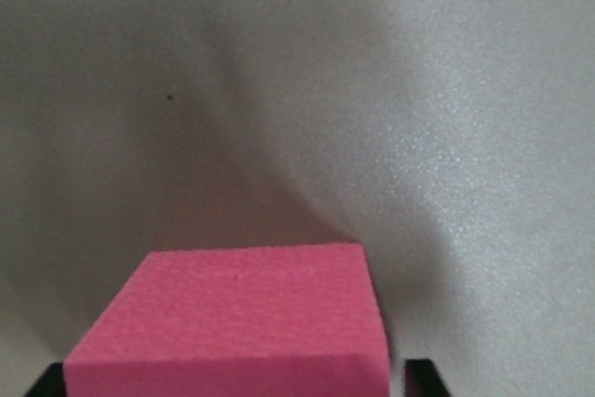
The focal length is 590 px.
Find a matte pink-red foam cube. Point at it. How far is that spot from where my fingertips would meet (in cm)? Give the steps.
Where the fingertips would meet: pixel (243, 372), depth ≈ 16.4 cm
Matte pink-red foam cube: pixel (229, 382), depth ≈ 10.1 cm
Ahead = object depth - fingertip depth = 10.1 - 16.4 = -6.3 cm
Right of the fingertips ≈ 0.2 cm
Down from the fingertips ≈ -2.1 cm
Distance = √(ahead² + right² + down²) = √((-6.3)² + 0.2² + (-2.1)²) = 6.6 cm
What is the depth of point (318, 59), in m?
0.150
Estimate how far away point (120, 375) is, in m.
0.101
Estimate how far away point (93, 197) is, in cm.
15.7
